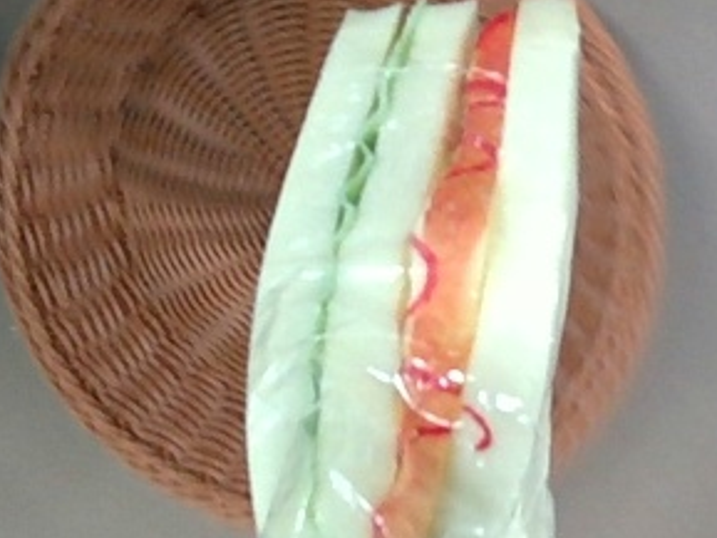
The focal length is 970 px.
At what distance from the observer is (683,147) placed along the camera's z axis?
41.2cm

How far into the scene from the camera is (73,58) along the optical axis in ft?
1.439

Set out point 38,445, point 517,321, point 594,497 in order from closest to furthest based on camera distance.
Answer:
1. point 517,321
2. point 594,497
3. point 38,445

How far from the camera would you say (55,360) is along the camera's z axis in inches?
18.26

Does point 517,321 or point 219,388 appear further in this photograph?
point 219,388

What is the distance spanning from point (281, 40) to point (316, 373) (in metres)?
0.323

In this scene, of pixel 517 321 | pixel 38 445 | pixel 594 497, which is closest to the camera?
pixel 517 321

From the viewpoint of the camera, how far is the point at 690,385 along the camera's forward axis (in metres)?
0.438

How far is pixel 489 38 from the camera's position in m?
0.165

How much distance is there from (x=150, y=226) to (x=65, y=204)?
3.8 centimetres

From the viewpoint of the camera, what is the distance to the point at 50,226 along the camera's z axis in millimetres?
465

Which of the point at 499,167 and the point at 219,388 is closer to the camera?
the point at 499,167

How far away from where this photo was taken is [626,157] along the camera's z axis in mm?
365

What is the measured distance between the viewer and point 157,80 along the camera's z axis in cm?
46.0

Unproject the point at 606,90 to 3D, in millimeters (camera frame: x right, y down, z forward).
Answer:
(96, -69, 361)

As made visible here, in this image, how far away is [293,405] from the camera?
0.136 m

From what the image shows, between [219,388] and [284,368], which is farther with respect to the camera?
[219,388]

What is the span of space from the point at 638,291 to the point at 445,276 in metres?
0.258

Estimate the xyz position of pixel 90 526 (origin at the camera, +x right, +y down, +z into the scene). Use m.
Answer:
(-0.139, 0.136, 0.549)

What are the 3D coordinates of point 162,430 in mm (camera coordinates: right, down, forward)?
(-88, 74, 473)

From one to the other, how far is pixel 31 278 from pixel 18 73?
9.3cm

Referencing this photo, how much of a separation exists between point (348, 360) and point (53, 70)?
34.3 cm

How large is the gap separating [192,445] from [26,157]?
15.1cm
